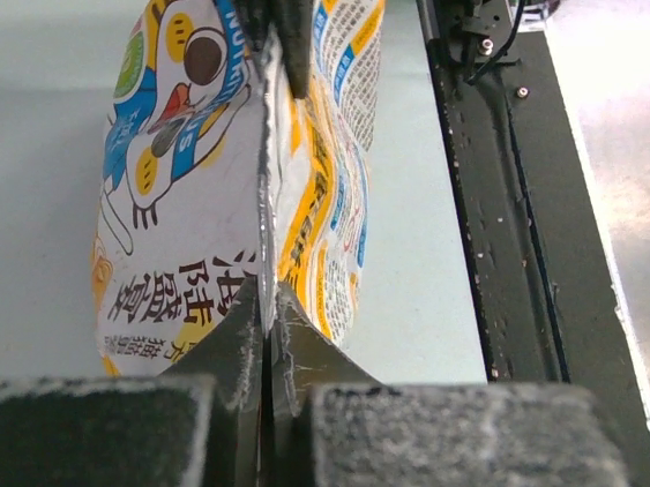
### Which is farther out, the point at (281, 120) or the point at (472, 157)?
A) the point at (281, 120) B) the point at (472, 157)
B)

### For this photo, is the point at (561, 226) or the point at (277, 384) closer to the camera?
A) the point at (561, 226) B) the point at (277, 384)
B)

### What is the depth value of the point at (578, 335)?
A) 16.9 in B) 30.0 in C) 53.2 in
A)

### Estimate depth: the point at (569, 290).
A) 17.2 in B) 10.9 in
A)

